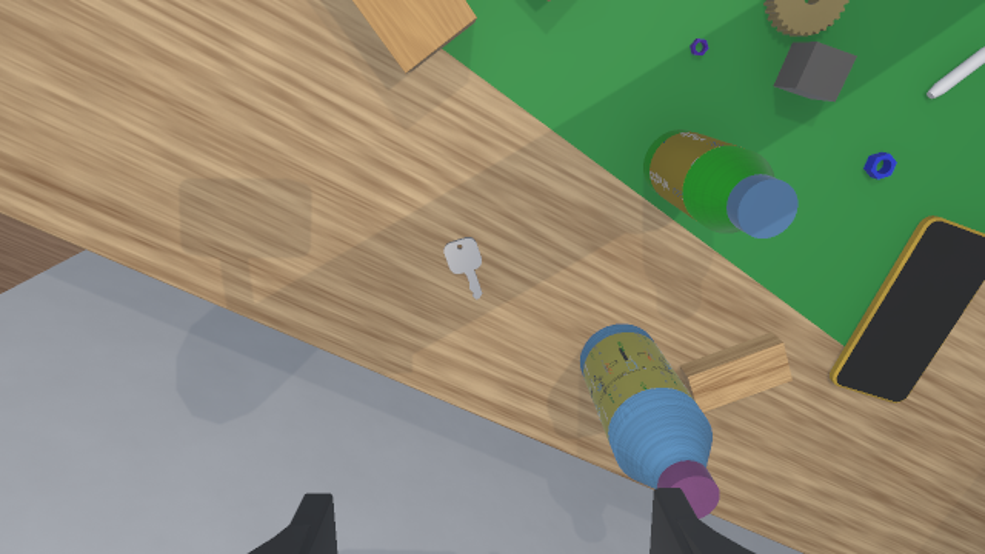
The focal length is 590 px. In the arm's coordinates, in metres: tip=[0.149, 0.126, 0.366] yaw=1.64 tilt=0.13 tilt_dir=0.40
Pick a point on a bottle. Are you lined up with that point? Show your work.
Bottle: pixel (719, 183)
Spot straight below the gripper: (468, 199)
Offset right in the picture ≈ 0.130 m
Offset up in the picture ≈ 0.029 m
Picture right, in the arm's axes = (cos(yaw), sin(yaw)) = (cos(1.64), sin(1.64)) = (-0.069, 0.998)
Picture up, in the arm's axes = (-sin(yaw), cos(yaw)) = (-0.998, -0.069)
Move = offset right × picture right + offset up × picture up = 0.130 × (-0.069, 0.998) + 0.029 × (-0.998, -0.069) = (-0.038, 0.128) m
New position = tip + move = (0.149, 0.126) + (-0.038, 0.128) = (0.111, 0.254) m
Length of the move = √((-0.038)² + 0.128²) = 0.134 m
Lined up (within 0.02 m)? 0.134 ≥ 0.02, so no
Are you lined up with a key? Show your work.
Key: pixel (465, 260)
Spot straight below the gripper: (468, 199)
Offset right in the picture ≈ -0.003 m
Offset up in the picture ≈ -0.045 m
Picture right, in the arm's axes = (cos(yaw), sin(yaw)) = (cos(1.64), sin(1.64)) = (-0.069, 0.998)
Picture up, in the arm's axes = (-sin(yaw), cos(yaw)) = (-0.998, -0.069)
Move = offset right × picture right + offset up × picture up = -0.003 × (-0.069, 0.998) + (-0.045) × (-0.998, -0.069) = (0.045, 0.000) m
New position = tip + move = (0.149, 0.126) + (0.045, 0.000) = (0.194, 0.126) m
Length of the move = √(0.045² + 0.000²) = 0.045 m
Lined up (within 0.02 m)? 0.045 ≥ 0.02, so no
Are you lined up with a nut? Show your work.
Nut: pixel (704, 46)
Spot straight below the gripper: (468, 199)
Offset right in the picture ≈ 0.155 m
Offset up in the picture ≈ 0.098 m
Picture right, in the arm's axes = (cos(yaw), sin(yaw)) = (cos(1.64), sin(1.64)) = (-0.069, 0.998)
Picture up, in the arm's axes = (-sin(yaw), cos(yaw)) = (-0.998, -0.069)
Move = offset right × picture right + offset up × picture up = 0.155 × (-0.069, 0.998) + 0.098 × (-0.998, -0.069) = (-0.108, 0.148) m
New position = tip + move = (0.149, 0.126) + (-0.108, 0.148) = (0.041, 0.274) m
Length of the move = √((-0.108)² + 0.148²) = 0.183 m
Lined up (within 0.02 m)? 0.183 ≥ 0.02, so no
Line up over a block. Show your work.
Block: pixel (814, 71)
Spot straight below the gripper: (468, 199)
Offset right in the picture ≈ 0.217 m
Offset up in the picture ≈ 0.082 m
Picture right, in the arm's axes = (cos(yaw), sin(yaw)) = (cos(1.64), sin(1.64)) = (-0.069, 0.998)
Picture up, in the arm's axes = (-sin(yaw), cos(yaw)) = (-0.998, -0.069)
Move = offset right × picture right + offset up × picture up = 0.217 × (-0.069, 0.998) + 0.082 × (-0.998, -0.069) = (-0.097, 0.211) m
New position = tip + move = (0.149, 0.126) + (-0.097, 0.211) = (0.052, 0.337) m
Length of the move = √((-0.097)² + 0.211²) = 0.232 m
Lined up before moving (within 0.02 m)? 0.232 ≥ 0.02, so no
